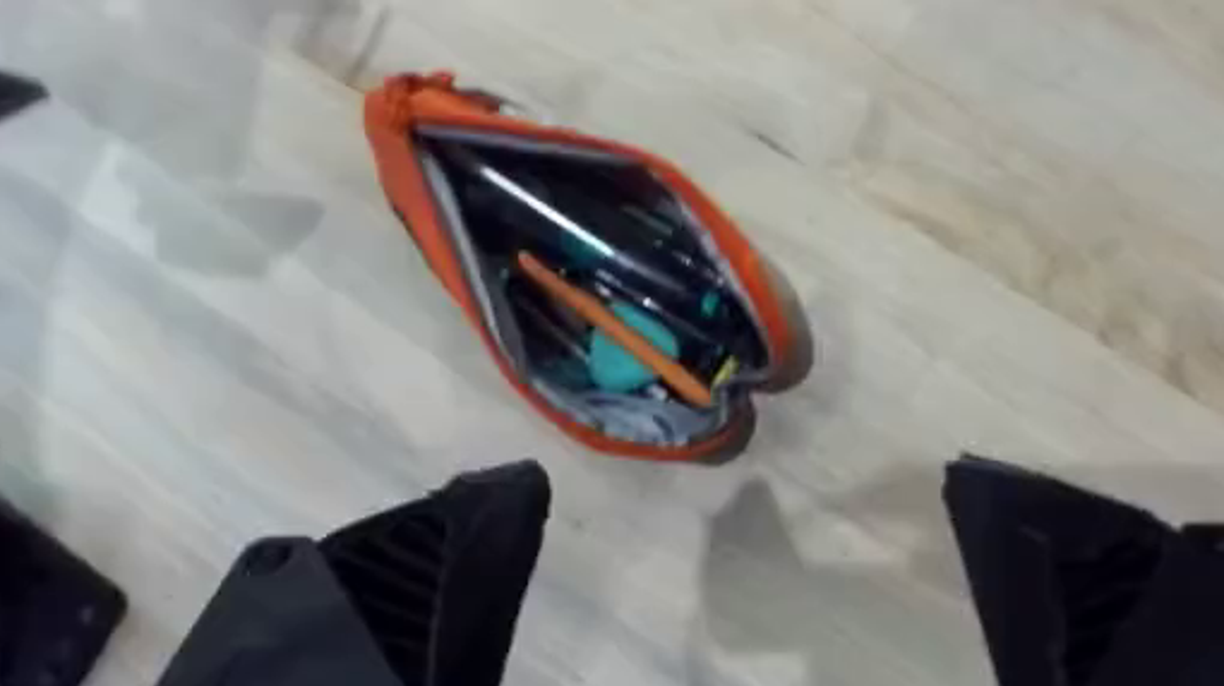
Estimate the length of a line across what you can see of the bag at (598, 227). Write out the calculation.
Real size: about 10.2 cm
Edges: (485, 341), (665, 161)
Size in the image = sqrt((665 - 485)^2 + (341 - 161)^2) = 255 px
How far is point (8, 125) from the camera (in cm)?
48.7
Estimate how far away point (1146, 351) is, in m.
0.41
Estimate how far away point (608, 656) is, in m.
0.43
